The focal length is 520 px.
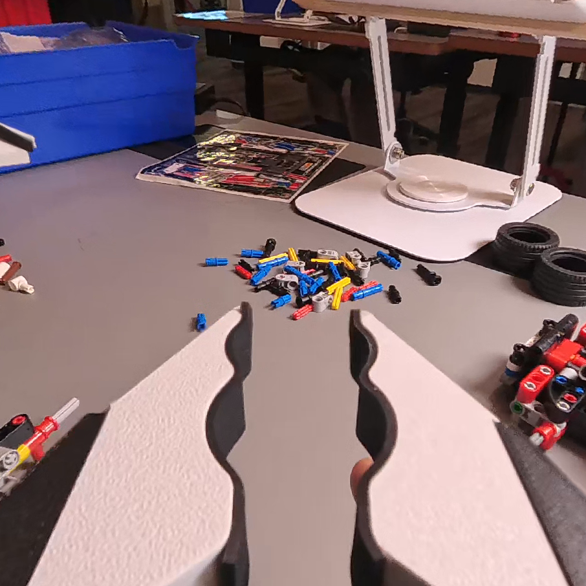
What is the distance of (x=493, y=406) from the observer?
25.3 cm

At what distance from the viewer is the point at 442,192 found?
0.474m

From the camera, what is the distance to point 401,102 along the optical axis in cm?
228.8

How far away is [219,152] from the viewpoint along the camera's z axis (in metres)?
0.609

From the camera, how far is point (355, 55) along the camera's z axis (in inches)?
74.53

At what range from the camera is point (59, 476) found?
0.260ft

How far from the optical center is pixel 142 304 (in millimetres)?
336
